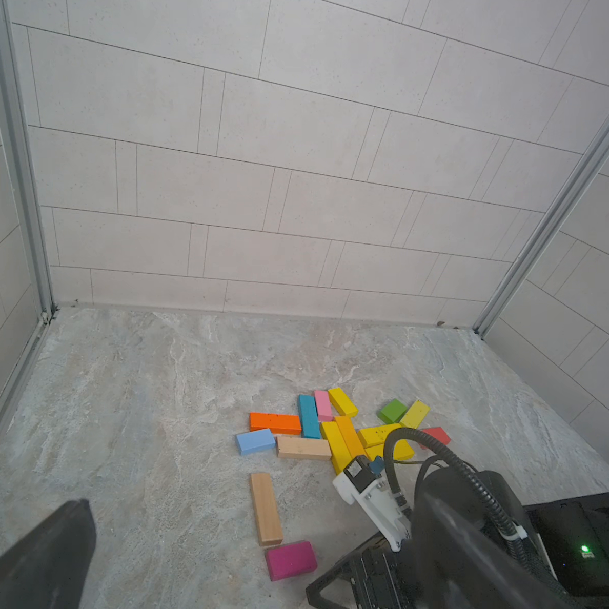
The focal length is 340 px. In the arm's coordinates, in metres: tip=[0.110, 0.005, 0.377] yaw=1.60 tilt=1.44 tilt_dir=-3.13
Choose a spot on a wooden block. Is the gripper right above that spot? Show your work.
Wooden block: pixel (263, 496)
Spot straight below the gripper: below the picture
Gap right in the picture ≈ 0.080 m
Gap up in the picture ≈ 0.209 m
Picture right, in the arm's axes = (cos(yaw), sin(yaw)) = (cos(1.60), sin(1.60)) = (-0.029, 1.000)
Picture up, in the arm's axes = (-sin(yaw), cos(yaw)) = (-1.000, -0.029)
Move = gap right × picture right + gap up × picture up = 0.080 × (-0.029, 1.000) + 0.209 × (-1.000, -0.029) = (-0.211, 0.074) m
Target = tip + move = (0.110, 0.005) + (-0.211, 0.074) = (-0.101, 0.079) m
Distance to move = √((-0.211)² + 0.074²) = 0.224 m
Lined up (within 0.02 m)? 0.224 ≥ 0.02, so no
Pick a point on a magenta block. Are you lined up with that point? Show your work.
Magenta block: pixel (290, 561)
Spot straight below the gripper: below the picture
Gap right in the picture ≈ 0.113 m
Gap up in the picture ≈ 0.139 m
Picture right, in the arm's axes = (cos(yaw), sin(yaw)) = (cos(1.60), sin(1.60)) = (-0.029, 1.000)
Picture up, in the arm's axes = (-sin(yaw), cos(yaw)) = (-1.000, -0.029)
Move = gap right × picture right + gap up × picture up = 0.113 × (-0.029, 1.000) + 0.139 × (-1.000, -0.029) = (-0.142, 0.109) m
Target = tip + move = (0.110, 0.005) + (-0.142, 0.109) = (-0.032, 0.114) m
Distance to move = √((-0.142)² + 0.109²) = 0.179 m
Lined up (within 0.02 m)? 0.179 ≥ 0.02, so no
